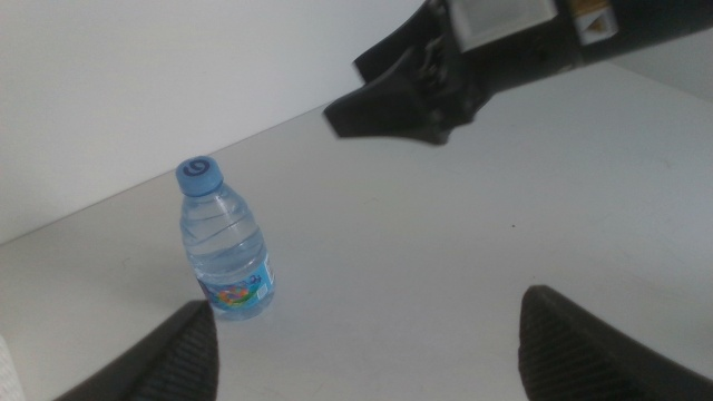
distance camera the point at (518,154)
No need to be exact. Tell me briefly. Around 62 centimeters.
Next, the distance between the point at (607,193) and the point at (263,282). No need to be exact. Answer in a sentence. They're about 38 centimeters apart.
Say the depth of the point at (104,94). No need to be exact. Answer in a sentence. I'd say 55 centimeters.
How far do you reckon the point at (113,281) is from the point at (277,303)? No need to be exact. Tell me briefly. ~18 centimeters
I'd like the distance from the camera to the point at (263,282). No need to be exact. Tell me briefly. 45 centimeters from the camera.
What's the depth of the point at (607,193) in this frame? No need to be exact. Tell me briefly. Estimated at 55 centimeters.
